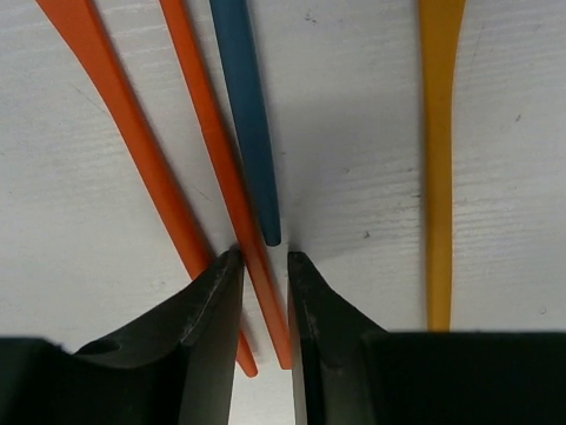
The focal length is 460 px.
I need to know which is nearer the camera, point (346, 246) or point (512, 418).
Point (512, 418)
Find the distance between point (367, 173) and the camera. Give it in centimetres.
13.0 centimetres
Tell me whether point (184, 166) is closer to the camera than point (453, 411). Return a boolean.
False
